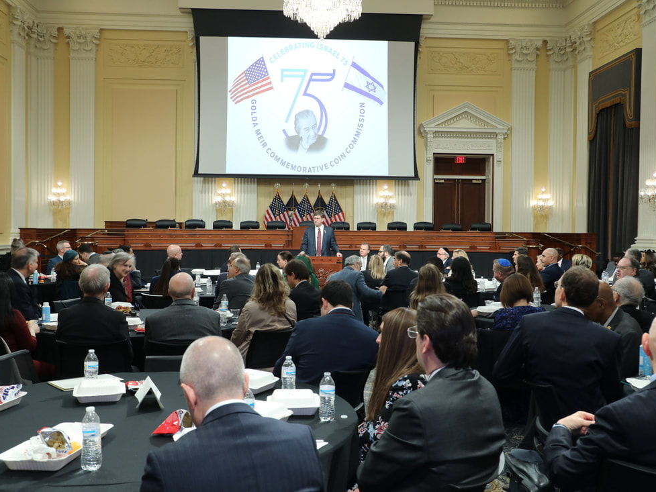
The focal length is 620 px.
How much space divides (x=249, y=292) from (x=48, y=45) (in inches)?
490

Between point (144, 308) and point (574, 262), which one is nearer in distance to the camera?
point (144, 308)

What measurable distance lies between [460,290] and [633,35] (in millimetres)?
9685

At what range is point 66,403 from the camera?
2766 millimetres

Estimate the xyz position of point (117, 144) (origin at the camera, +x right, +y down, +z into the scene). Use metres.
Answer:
(-5.38, -2.60, 15.86)

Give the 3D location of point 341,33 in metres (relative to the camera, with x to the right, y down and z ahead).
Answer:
(0.34, -5.36, 15.66)

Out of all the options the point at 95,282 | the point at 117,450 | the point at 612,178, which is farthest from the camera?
the point at 612,178

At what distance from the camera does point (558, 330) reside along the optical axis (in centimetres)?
331

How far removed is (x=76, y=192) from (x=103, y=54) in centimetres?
357

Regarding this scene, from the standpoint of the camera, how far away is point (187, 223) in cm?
1382

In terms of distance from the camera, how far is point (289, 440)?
1.61 metres

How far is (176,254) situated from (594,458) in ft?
22.7

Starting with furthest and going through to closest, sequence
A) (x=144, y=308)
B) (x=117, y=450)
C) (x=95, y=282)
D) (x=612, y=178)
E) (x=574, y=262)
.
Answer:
(x=612, y=178) → (x=574, y=262) → (x=144, y=308) → (x=95, y=282) → (x=117, y=450)

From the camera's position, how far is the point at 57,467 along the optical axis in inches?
79.4

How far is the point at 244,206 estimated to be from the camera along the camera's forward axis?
52.2ft

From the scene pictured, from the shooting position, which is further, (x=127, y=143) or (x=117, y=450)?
(x=127, y=143)

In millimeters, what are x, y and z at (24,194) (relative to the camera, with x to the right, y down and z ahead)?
(-7349, -1236, 14980)

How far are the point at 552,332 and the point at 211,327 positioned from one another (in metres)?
2.17

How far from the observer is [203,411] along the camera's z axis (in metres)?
1.66

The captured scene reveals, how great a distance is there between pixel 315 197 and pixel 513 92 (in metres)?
5.91

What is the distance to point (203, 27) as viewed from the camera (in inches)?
606

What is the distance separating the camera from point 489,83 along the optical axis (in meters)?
16.5
